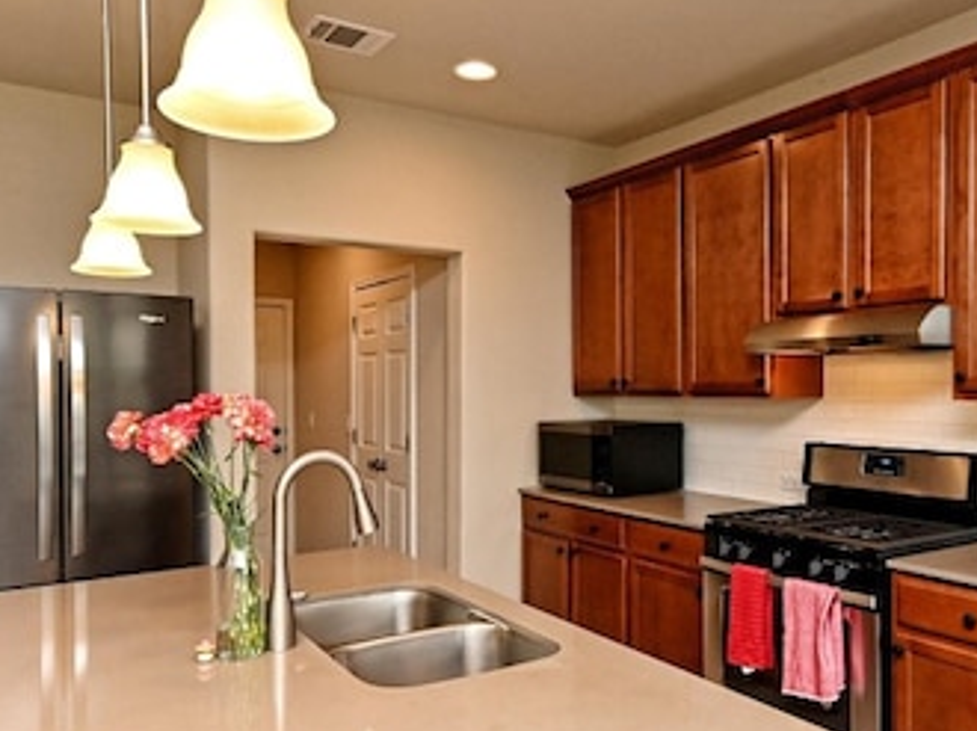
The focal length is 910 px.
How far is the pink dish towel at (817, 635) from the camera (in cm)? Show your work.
Edges: (812, 581), (813, 703)
Physical size ≈ 38.1 cm
Apparent size = sqrt((813 - 812)^2 + (703 - 581)^2) = 122 px
Distance from the camera = focal length * physical size / apparent size = 910 * 38.1 / 122 = 284.2 cm
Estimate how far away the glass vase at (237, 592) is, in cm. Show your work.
Edges: (251, 527), (251, 658)
Physical size ≈ 26.8 cm
Apparent size = 658 - 527 = 131 px
Distance from the camera = focal length * physical size / apparent size = 910 * 26.8 / 131 = 186.2 cm
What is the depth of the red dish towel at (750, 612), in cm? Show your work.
Edges: (749, 565), (750, 673)
Physical size ≈ 36.5 cm
Apparent size = sqrt((750 - 749)^2 + (673 - 565)^2) = 108 px
Distance from the camera = focal length * physical size / apparent size = 910 * 36.5 / 108 = 307.5 cm
